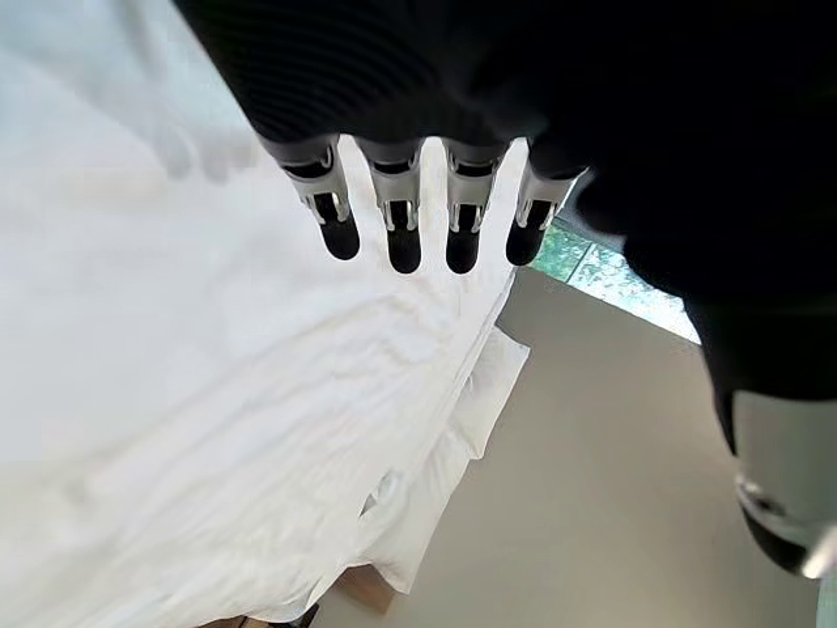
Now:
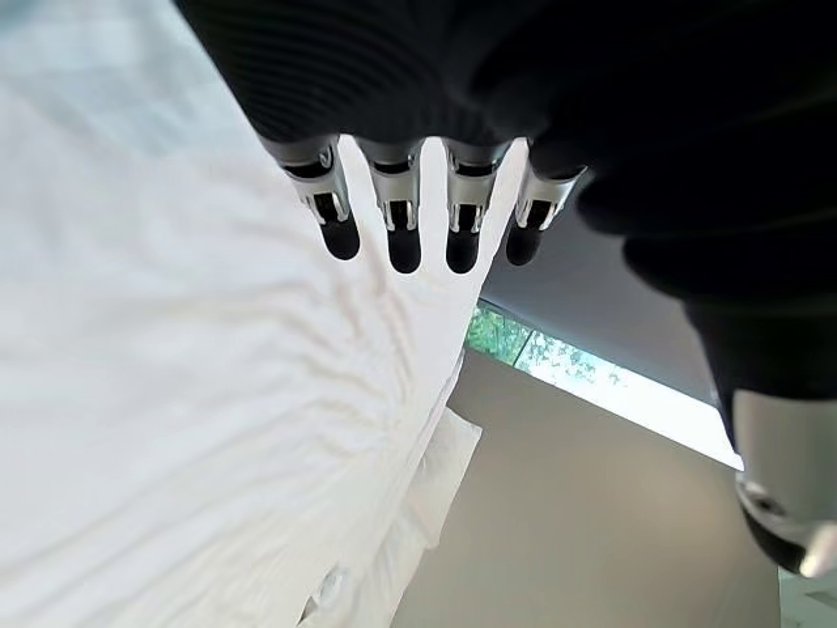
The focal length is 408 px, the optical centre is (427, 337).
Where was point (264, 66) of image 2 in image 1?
on the gripper
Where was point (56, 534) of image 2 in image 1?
[161, 401]
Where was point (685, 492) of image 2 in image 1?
hidden
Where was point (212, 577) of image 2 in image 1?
[294, 463]
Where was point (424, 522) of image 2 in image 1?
[471, 435]
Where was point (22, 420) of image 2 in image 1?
[120, 270]
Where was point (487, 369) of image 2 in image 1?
[538, 285]
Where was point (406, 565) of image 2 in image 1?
[453, 472]
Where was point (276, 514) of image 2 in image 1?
[346, 412]
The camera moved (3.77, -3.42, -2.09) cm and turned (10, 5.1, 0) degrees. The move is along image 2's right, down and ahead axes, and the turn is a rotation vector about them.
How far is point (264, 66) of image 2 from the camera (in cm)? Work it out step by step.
Match in image 1: it moves with the camera, so can't triangulate
Estimated depth ~ 6.2 cm
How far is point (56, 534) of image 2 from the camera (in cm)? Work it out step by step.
Match in image 1: (161, 401)
Lens distortion: small
With the camera's turn undone = (161, 401) rotated by (-10, -5.1, 0) degrees = (92, 484)
Disparity in y = 484 - 534 = -50 px
Pixels from centre = 484 - 337 = 147 px
Depth = (focal length * move down - pixels from centre * move ahead) / disparity = (408 * (-3.42) - 147 * (-2.09)) / (-50) = (-1395.36 - (-307.23)) / (-50) = -1088.13 / (-50) = 21.8 cm
